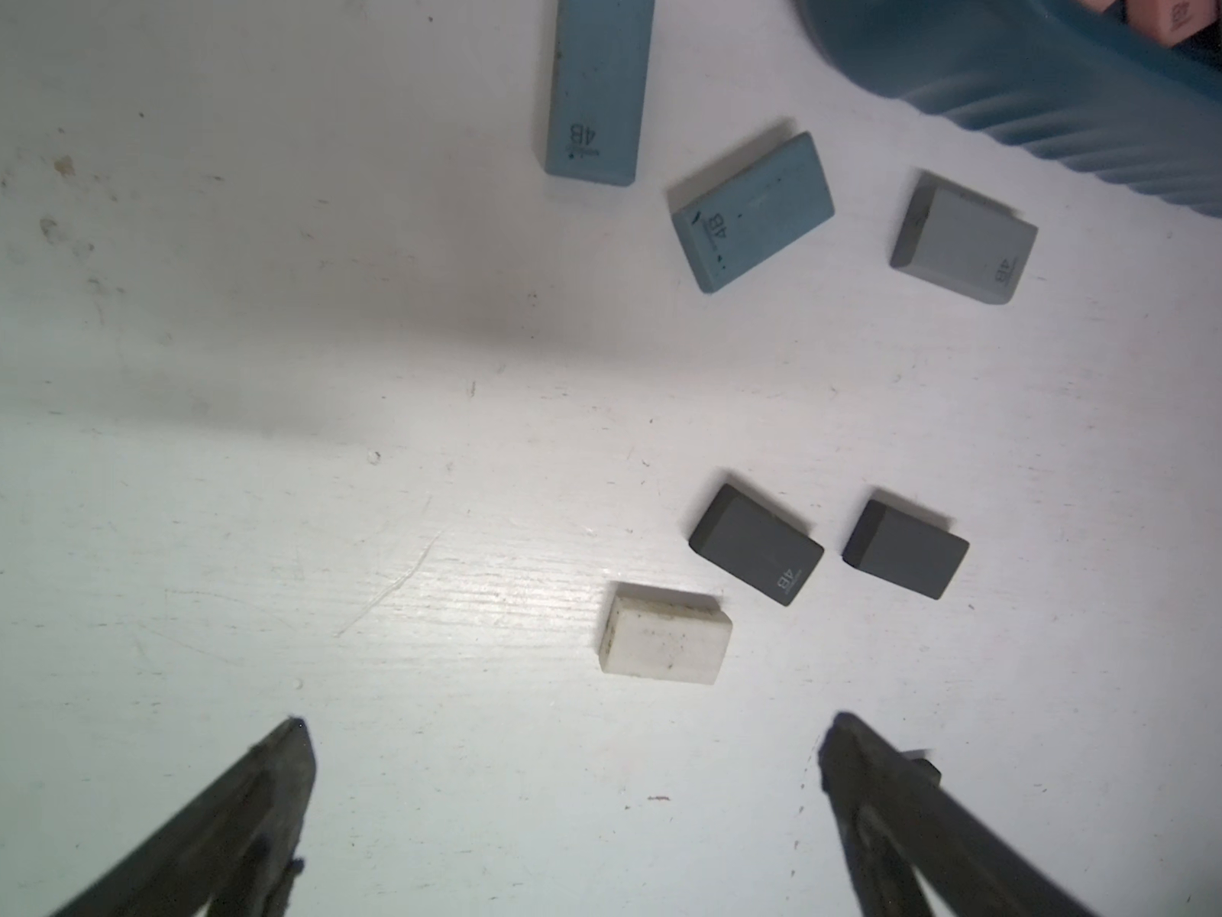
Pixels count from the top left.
A grasp on the white eraser at [664, 638] requires a jaw opening of about 0.027 m.
In the comparison between the dark eraser at [745, 539] and the light blue eraser at [602, 33], the closer to the camera is the light blue eraser.
The width of the dark eraser at [745, 539] is 0.024 m.
The z-distance from the camera to the white eraser at [664, 638] is 0.182 m.
